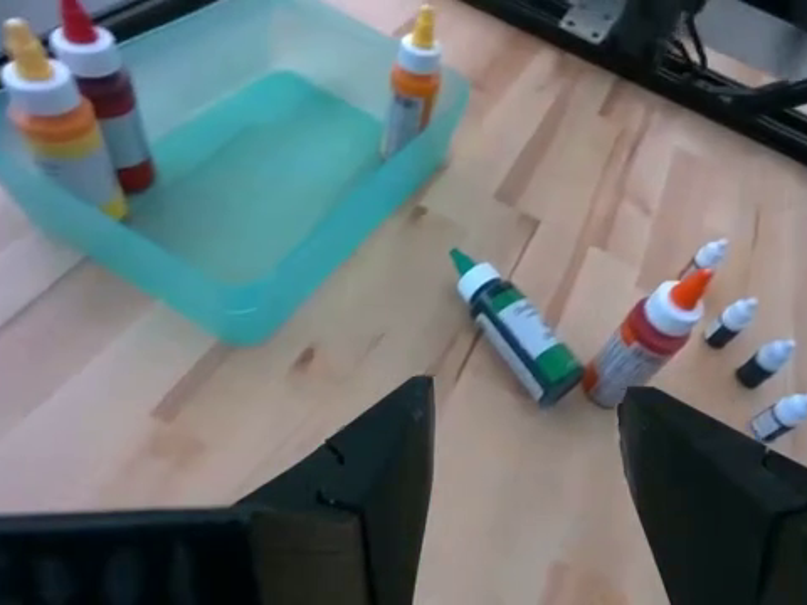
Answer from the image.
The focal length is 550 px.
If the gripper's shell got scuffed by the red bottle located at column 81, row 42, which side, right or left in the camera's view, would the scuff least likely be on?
Right
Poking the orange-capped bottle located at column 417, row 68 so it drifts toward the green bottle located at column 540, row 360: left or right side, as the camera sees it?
Left
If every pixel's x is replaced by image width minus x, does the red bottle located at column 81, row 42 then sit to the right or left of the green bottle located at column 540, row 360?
Right
